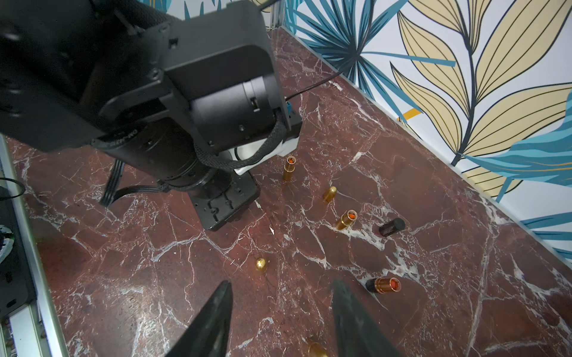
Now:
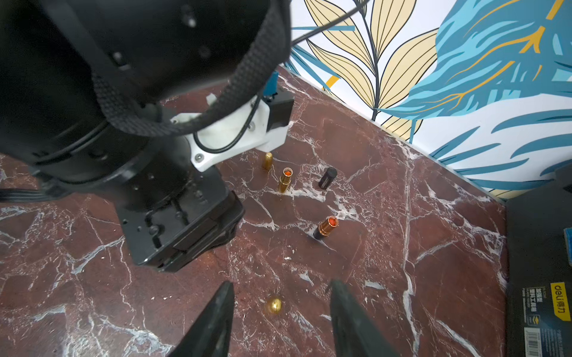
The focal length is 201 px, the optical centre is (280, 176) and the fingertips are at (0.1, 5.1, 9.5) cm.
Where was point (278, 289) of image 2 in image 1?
[322, 333]
